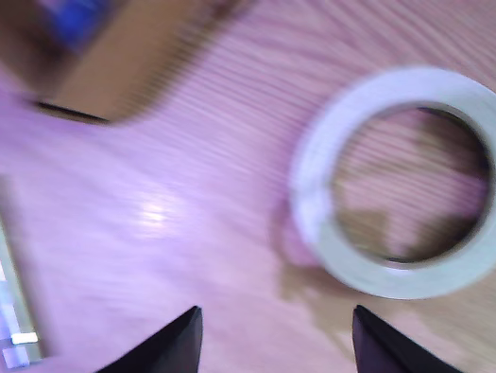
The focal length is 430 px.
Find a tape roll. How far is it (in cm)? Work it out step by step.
Location: (436, 89)
Endpoints: (412, 68), (412, 298)
Span in the image = 298 - 68 = 230 px
Actual span ≈ 11.6 cm
Depth = focal length × actual span / span in the image = 430 × 11.6 / 230 = 21.7 cm
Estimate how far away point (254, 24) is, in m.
0.227
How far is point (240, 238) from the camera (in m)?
0.236
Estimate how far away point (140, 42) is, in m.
0.192
